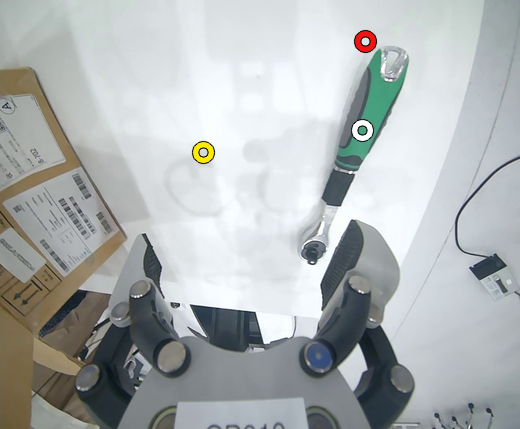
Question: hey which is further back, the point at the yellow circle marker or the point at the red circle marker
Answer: point at the yellow circle marker

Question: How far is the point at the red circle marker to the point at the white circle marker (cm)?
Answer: 6.3

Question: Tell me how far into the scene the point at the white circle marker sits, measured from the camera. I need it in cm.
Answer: 14.2

